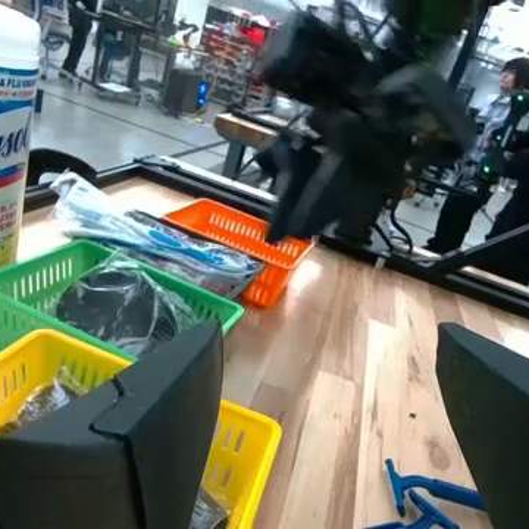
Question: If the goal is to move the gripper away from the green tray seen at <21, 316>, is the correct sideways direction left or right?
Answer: right

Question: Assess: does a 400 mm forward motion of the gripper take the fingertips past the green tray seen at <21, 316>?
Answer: yes

